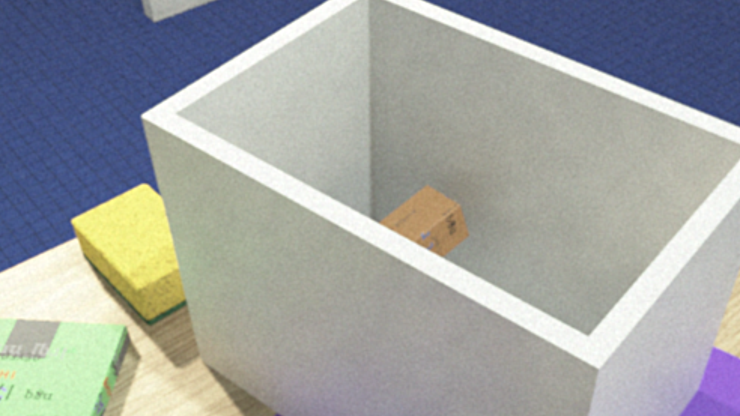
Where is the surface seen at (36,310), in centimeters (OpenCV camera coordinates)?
(-25.6, 7.9, 75.2)

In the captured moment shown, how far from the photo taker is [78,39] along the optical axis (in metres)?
2.381

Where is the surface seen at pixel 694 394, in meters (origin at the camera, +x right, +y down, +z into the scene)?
(0.230, 0.132, 0.667)

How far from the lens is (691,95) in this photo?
7.051 ft

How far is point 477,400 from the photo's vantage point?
1.615ft

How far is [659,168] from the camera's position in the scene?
0.575 meters

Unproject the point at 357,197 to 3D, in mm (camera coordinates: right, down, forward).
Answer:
(-10, -8, 760)

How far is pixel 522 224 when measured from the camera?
683 millimetres

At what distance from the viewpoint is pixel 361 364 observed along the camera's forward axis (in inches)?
21.74

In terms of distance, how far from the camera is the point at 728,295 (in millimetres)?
601

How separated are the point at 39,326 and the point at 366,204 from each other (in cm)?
26.3

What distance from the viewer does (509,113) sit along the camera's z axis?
63.4 centimetres

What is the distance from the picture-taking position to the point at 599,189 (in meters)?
0.617
